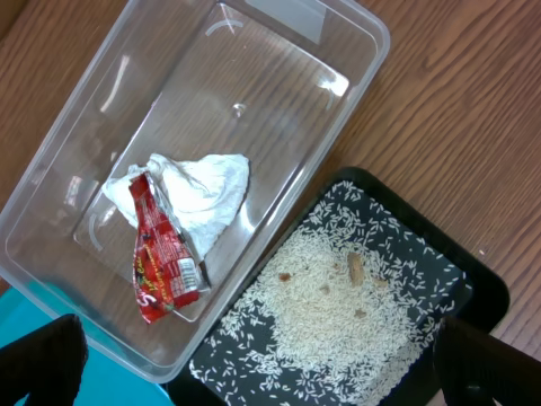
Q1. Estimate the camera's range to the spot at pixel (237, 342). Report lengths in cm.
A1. 36.3

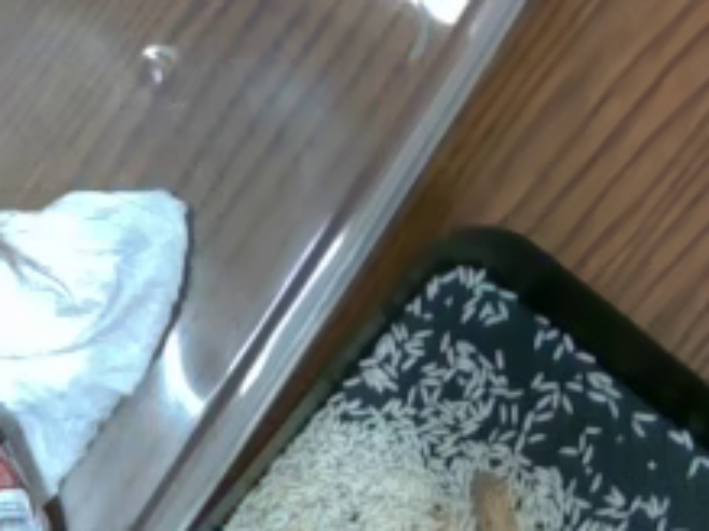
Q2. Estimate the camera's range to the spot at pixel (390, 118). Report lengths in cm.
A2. 36.8

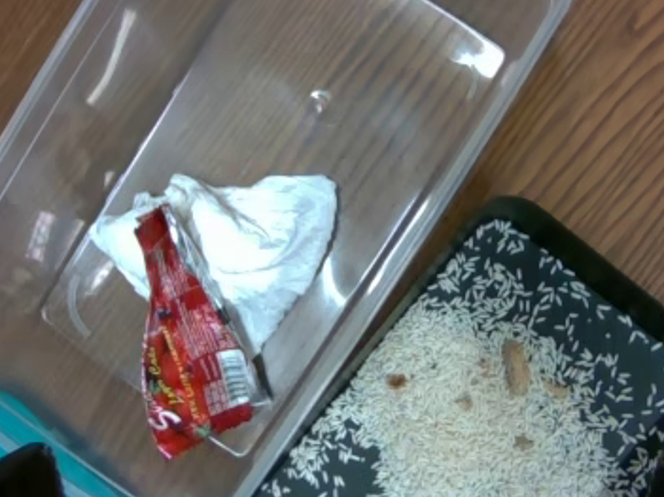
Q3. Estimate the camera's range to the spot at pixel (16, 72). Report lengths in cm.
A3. 39.4

